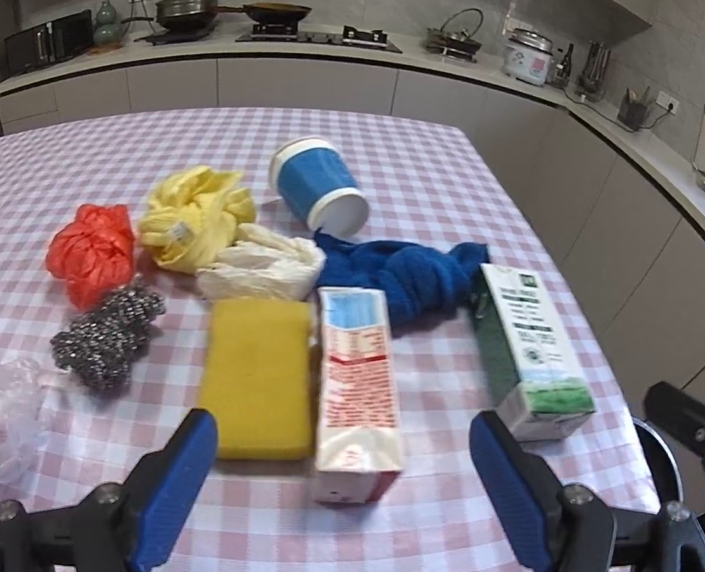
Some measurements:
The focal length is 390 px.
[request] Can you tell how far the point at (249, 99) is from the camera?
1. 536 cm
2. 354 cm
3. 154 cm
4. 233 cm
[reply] 3. 154 cm
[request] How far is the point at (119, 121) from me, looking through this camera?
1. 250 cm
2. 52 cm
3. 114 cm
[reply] 2. 52 cm
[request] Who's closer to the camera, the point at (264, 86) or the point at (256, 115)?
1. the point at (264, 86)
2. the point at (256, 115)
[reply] 2. the point at (256, 115)
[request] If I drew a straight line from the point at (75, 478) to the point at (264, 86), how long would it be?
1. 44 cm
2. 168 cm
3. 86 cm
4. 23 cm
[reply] 2. 168 cm
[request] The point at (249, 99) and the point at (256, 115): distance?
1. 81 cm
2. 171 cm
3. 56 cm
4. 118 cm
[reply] 4. 118 cm
